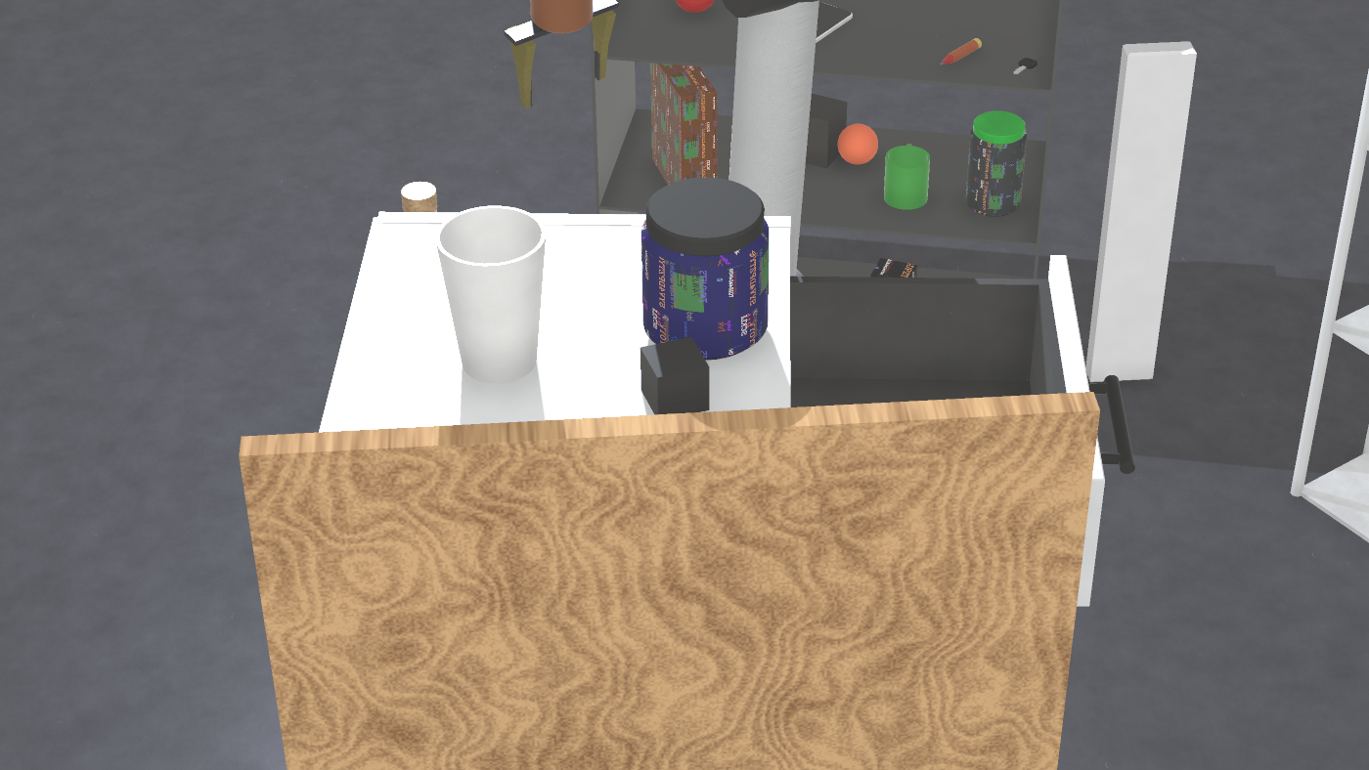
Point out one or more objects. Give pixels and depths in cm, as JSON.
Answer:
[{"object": "cup", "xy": [494, 288], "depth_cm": 158.8}, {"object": "block", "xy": [675, 377], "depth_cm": 159.3}]

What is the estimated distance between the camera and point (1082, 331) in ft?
13.181

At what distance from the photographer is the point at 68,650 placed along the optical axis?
134.26 inches

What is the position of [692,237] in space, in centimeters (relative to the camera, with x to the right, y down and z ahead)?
(0.6, -9.9, 160.5)

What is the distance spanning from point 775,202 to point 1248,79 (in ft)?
9.240

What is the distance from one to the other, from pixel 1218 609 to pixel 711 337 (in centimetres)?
199.6

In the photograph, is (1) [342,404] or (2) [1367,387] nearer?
(1) [342,404]

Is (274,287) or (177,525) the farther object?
(274,287)

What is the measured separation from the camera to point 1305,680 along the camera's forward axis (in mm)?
3338

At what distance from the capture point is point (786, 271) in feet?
5.755

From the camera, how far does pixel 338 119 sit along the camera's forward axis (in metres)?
4.605

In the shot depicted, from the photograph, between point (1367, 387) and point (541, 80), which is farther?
point (541, 80)

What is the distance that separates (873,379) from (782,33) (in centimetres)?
32.5

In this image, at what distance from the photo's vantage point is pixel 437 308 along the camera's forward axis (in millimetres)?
1720

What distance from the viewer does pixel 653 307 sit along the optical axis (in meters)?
1.655

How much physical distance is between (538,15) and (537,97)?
2202 mm

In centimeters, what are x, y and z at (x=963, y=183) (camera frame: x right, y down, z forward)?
(45.4, -32.8, 387.3)

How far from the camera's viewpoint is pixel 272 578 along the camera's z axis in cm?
154.3
